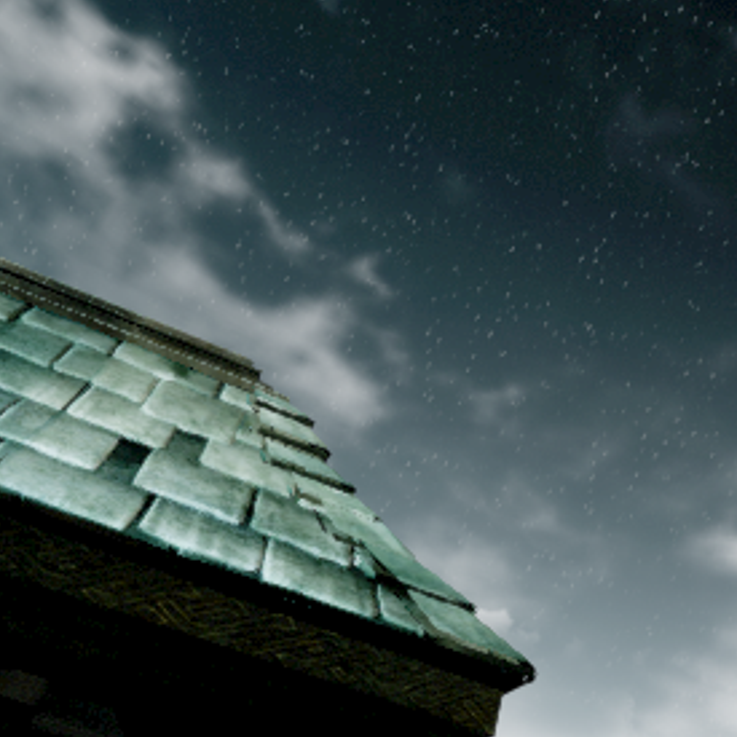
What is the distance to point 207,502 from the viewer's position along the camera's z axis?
3.25m

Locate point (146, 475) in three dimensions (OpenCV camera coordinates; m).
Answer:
(-0.83, 0.43, 3.29)

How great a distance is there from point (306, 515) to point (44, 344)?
1484mm

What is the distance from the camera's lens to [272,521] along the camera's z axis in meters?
3.33

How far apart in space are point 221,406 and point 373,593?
1.45 metres

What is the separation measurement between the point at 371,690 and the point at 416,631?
26cm

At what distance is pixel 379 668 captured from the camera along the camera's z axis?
2854mm

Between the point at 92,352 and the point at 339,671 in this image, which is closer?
the point at 339,671

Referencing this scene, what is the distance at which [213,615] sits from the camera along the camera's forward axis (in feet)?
9.17

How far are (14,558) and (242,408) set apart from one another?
5.37 ft

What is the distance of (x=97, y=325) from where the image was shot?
173 inches

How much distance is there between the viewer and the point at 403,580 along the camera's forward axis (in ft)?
10.6

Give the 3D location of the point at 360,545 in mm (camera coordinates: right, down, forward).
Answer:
(-28, 736, 3421)

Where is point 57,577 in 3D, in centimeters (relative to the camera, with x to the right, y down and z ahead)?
(-97, 68, 273)

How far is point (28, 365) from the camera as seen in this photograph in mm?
3802

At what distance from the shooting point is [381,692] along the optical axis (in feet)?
9.24

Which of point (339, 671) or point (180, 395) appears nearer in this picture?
point (339, 671)

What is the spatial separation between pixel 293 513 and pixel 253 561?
566mm

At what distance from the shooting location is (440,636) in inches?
116

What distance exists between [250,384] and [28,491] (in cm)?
176
